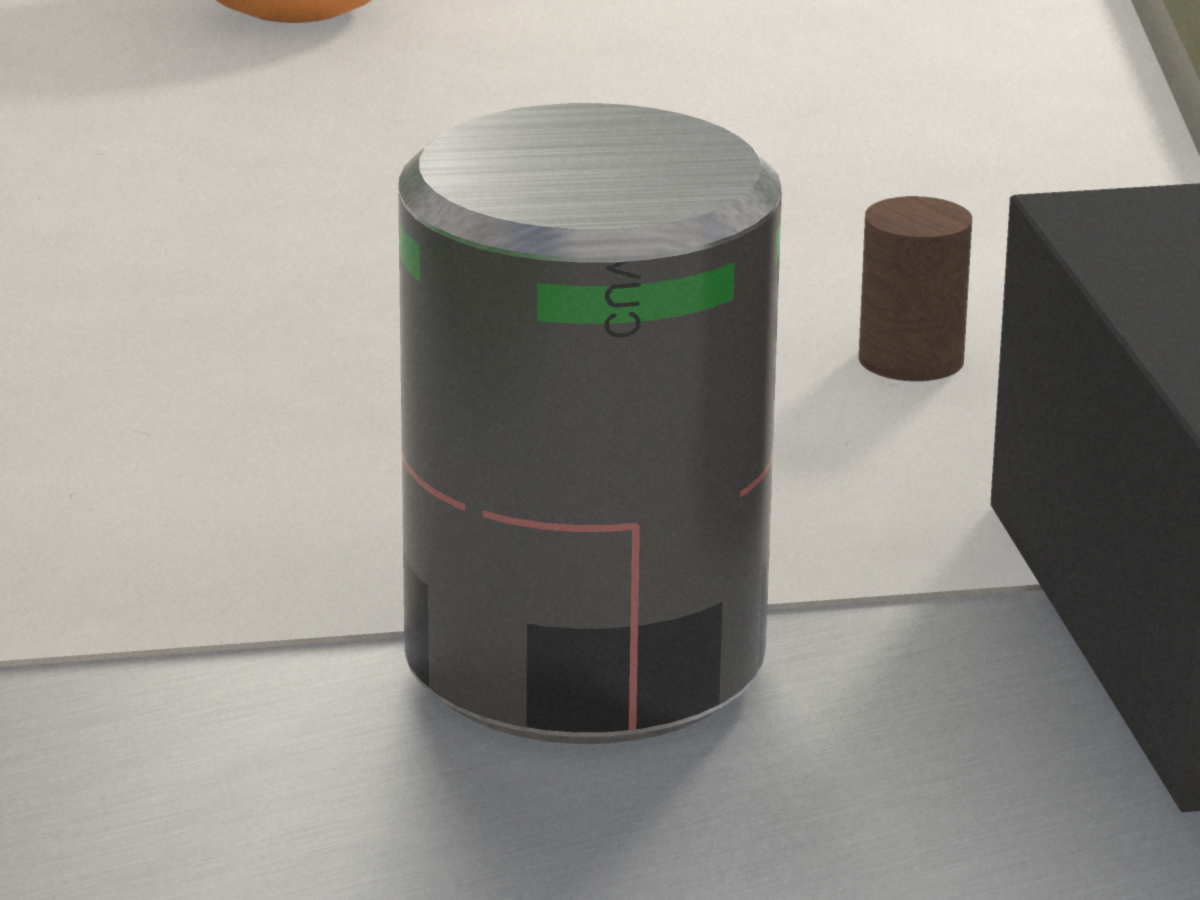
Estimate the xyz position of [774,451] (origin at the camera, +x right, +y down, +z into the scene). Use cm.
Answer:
(4.0, 0.0, 86.0)

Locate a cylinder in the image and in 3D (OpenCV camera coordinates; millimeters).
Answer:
[914,288], at (74, -38, 885)

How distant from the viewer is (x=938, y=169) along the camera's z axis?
101.9 centimetres

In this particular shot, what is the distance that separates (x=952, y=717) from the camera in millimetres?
754

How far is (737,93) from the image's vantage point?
3.512 feet

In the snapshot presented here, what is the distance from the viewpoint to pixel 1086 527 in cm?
76.5

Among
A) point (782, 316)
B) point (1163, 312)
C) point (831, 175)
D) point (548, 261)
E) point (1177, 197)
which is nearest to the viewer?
point (548, 261)

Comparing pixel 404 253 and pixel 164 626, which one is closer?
pixel 404 253

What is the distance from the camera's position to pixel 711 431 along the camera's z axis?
0.715m

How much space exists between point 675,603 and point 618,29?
16.59 inches

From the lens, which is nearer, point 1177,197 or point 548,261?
point 548,261

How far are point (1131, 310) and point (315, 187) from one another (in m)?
0.317

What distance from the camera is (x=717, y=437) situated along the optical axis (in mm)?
717

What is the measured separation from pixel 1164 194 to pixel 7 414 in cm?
27.3

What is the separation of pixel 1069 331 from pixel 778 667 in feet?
0.299

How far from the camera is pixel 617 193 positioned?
2.323 ft

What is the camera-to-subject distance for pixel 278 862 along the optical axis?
703 millimetres

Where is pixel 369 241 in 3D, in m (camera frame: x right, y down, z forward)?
(-0.060, -0.054, 0.969)
